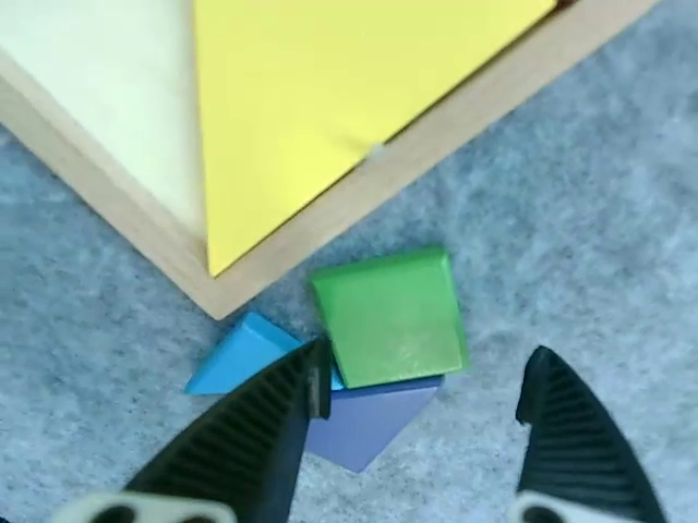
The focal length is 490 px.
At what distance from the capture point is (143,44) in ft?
0.343

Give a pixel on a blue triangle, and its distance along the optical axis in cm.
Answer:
(243, 355), 13.5 cm

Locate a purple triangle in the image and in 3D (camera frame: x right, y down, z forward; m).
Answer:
[366,421], at (0.001, 0.046, 0.143)

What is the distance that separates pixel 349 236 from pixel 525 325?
0.175ft

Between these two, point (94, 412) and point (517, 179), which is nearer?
point (517, 179)

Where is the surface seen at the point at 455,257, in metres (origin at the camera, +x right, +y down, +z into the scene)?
(0.024, -0.001, 0.126)

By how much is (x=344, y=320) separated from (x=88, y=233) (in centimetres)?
7.1

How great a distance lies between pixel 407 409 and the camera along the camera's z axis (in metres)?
0.140

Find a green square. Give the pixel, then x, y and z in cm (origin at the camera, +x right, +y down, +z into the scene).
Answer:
(389, 317), at (0.7, 1.4, 12.6)

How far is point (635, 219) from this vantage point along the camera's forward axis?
0.118 metres

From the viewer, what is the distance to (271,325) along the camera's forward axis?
0.136 meters

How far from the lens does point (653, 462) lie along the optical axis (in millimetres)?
154

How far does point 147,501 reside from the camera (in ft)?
0.234

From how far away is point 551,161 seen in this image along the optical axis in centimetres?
11.3

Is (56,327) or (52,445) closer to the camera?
(56,327)

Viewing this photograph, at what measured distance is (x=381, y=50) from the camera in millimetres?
96

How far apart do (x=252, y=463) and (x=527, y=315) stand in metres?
0.081

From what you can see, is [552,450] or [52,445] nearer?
[552,450]

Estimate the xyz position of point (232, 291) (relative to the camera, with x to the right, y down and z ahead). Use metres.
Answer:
(-0.033, 0.007, 0.126)

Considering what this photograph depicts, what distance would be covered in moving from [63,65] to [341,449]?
0.123 meters
